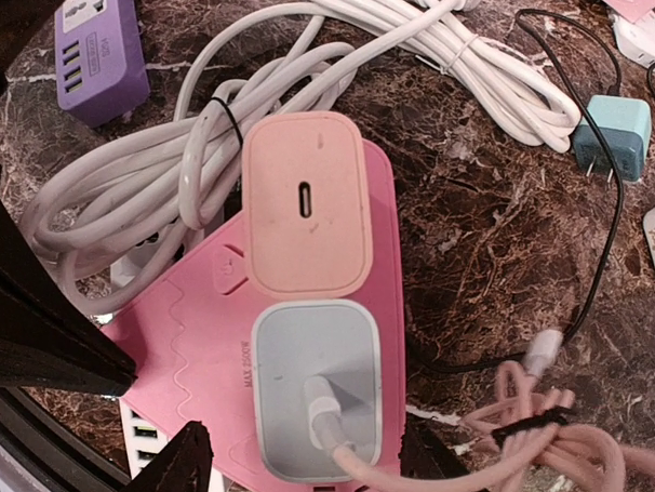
If I tell the robot to shift its gripper leftward in the camera frame, will that help it reach the purple power strip seen at (x=103, y=84)?
yes

Suppose you tipped the photo onto its side so its top edge faced right. Which of the purple power strip seen at (x=103, y=84) or the pink power strip seen at (x=184, y=331) would sit nearer the left edge?
the pink power strip

Viewed upside down, would the purple power strip seen at (x=103, y=84) look lower in the photo than the pink power strip seen at (x=184, y=331)?
yes

